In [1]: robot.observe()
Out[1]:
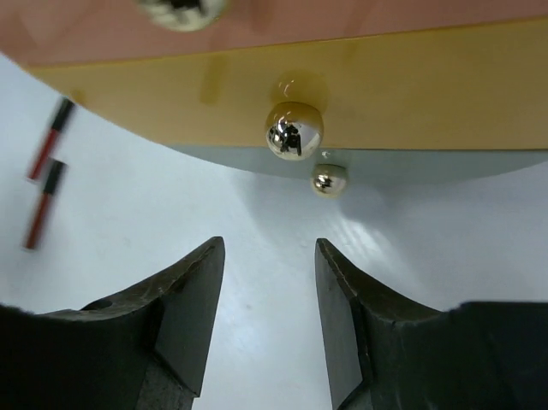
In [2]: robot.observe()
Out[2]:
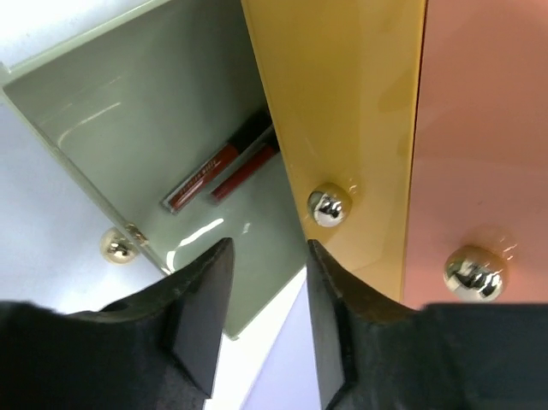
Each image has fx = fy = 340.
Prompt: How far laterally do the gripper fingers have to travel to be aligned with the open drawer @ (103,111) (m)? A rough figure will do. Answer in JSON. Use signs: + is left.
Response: {"left_m": 0.11}

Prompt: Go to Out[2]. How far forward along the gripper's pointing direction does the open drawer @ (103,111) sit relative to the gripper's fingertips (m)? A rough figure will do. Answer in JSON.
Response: {"answer_m": 0.09}

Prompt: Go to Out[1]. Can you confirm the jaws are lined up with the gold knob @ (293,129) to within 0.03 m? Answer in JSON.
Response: {"answer": false}

